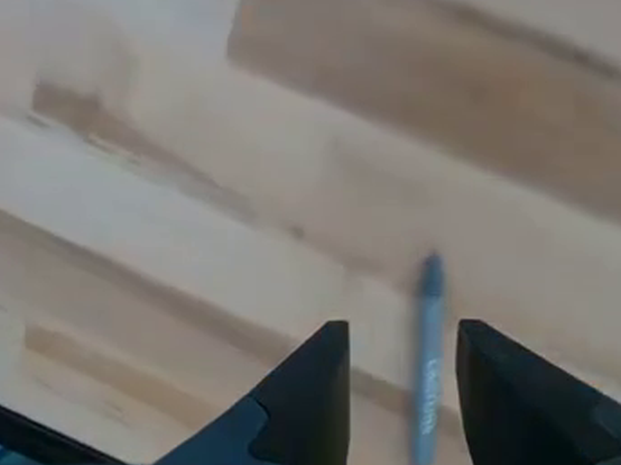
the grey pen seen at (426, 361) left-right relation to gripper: right
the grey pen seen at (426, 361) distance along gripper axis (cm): 9.0
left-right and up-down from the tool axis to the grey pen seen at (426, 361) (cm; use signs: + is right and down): [1.6, 5.9]
